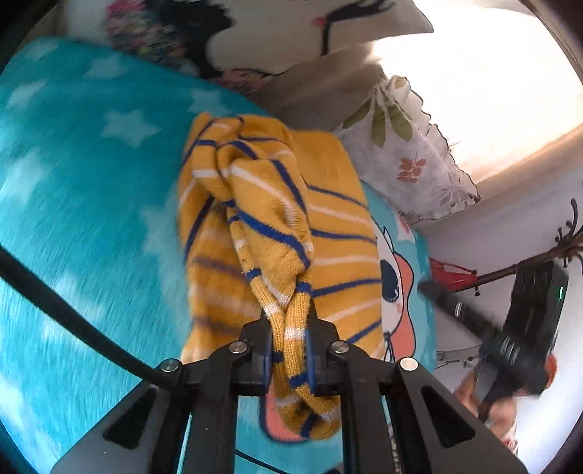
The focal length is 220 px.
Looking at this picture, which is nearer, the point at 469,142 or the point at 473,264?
the point at 469,142

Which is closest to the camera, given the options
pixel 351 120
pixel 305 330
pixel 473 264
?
pixel 305 330

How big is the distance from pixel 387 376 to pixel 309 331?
3.9 centimetres

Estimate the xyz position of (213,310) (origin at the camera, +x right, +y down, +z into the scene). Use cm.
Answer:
(-5.0, 4.4, 13.7)

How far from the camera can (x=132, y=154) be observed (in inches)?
5.67

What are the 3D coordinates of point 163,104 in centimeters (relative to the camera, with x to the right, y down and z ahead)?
(-12.8, -14.3, 17.0)

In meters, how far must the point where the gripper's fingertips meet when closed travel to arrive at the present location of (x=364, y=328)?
0.068

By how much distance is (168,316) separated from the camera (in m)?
0.137

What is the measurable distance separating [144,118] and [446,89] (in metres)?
0.442

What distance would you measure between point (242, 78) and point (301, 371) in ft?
0.966

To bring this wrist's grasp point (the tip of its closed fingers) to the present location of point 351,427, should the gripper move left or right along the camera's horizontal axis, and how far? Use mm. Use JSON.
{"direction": "right", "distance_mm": 17}

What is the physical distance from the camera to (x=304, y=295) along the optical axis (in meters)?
0.103

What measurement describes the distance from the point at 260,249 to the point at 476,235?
110.4 centimetres

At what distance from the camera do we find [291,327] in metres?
0.095

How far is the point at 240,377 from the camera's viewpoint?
66 mm

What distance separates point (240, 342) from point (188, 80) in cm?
27.5

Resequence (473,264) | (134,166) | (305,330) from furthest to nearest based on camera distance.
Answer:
(473,264)
(134,166)
(305,330)

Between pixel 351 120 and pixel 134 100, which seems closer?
pixel 134 100

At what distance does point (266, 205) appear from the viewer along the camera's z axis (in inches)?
4.32

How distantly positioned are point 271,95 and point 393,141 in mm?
221

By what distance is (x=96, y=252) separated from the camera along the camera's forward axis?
11.1cm

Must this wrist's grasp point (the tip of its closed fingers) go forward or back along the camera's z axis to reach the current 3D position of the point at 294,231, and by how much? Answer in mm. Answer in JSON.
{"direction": "back", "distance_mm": 22}

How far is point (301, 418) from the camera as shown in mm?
87

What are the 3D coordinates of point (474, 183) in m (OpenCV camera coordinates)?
(0.499, -0.164, 0.432)

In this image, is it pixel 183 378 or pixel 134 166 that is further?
pixel 134 166

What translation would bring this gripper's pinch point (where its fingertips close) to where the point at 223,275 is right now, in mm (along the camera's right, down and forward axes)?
(-43, -14, 14)

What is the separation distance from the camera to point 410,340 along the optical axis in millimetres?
419
